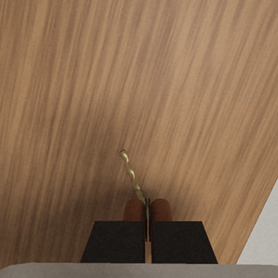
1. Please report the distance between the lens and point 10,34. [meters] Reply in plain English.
The camera is separated from point 10,34 by 0.167 meters.
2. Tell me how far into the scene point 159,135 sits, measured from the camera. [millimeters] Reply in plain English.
Point 159,135 lies at roughly 182 millimeters from the camera.
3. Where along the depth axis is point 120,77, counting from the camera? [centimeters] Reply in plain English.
Point 120,77 has a depth from the camera of 17.3 centimeters.
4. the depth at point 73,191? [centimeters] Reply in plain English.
Point 73,191 has a depth from the camera of 19.5 centimeters.
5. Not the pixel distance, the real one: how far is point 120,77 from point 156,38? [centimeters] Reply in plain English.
The distance from point 120,77 to point 156,38 is 3.7 centimeters.
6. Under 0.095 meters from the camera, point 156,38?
no
